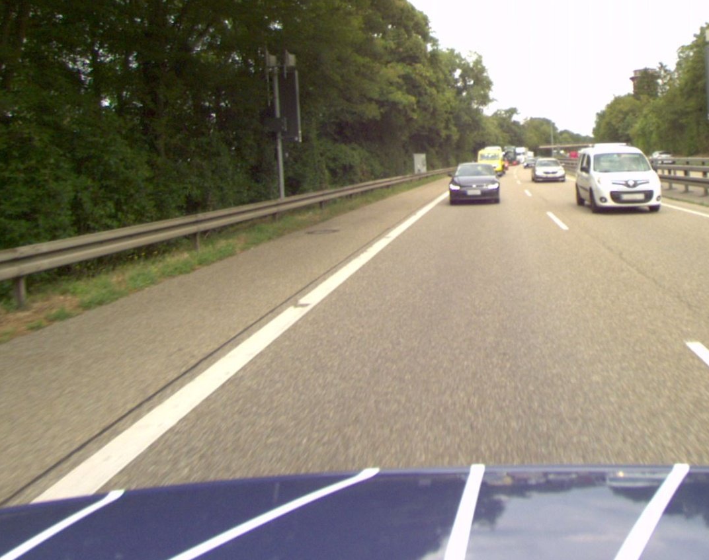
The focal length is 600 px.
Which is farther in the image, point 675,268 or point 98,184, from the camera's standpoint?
point 98,184

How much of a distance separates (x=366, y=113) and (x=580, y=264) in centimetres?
2743

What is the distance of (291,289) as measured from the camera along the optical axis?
8558 mm

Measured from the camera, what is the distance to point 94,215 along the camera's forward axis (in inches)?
505

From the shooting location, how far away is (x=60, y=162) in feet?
37.4

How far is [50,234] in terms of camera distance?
1136 cm

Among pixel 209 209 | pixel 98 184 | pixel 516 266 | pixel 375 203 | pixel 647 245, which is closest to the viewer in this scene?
pixel 516 266

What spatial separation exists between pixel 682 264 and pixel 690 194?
1299 centimetres

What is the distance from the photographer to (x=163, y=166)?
1565 centimetres

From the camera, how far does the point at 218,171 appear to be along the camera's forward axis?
17.2 m

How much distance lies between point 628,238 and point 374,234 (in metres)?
5.66

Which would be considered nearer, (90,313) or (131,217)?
(90,313)

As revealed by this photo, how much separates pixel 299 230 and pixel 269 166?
733 cm

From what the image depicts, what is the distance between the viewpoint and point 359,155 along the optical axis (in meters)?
33.6

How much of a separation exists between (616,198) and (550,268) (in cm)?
837

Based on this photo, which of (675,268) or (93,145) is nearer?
(675,268)

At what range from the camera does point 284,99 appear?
64.6 feet

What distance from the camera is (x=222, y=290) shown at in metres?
8.88

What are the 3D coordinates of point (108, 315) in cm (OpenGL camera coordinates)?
(-273, -33, -792)

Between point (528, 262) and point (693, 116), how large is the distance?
7485 centimetres

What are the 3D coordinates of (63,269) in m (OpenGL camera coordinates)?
(-3.39, 0.21, -8.24)

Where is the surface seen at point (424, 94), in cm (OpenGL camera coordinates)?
(447, 1181, -3733)

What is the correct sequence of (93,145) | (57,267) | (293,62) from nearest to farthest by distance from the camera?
(57,267), (93,145), (293,62)
